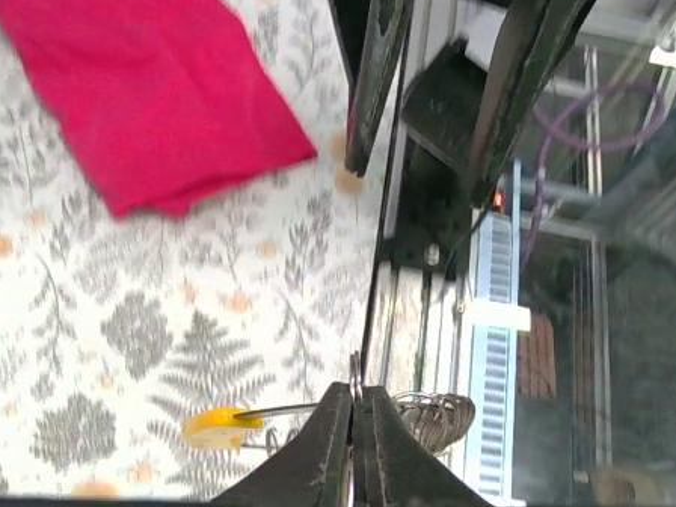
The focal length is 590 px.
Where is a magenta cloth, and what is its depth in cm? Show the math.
Location: (144, 65)
Endpoints: (57, 120), (234, 16)
Span in the image = √((234 − 57)² + (120 − 16)²) = 205 px
Real span ≈ 20.6 cm
Distance = focal length × real span ÷ span in the image = 590 × 20.6 ÷ 205 = 59.3 cm
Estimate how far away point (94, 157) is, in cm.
51.5
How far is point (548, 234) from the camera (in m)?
0.568
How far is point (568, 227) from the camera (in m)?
0.574
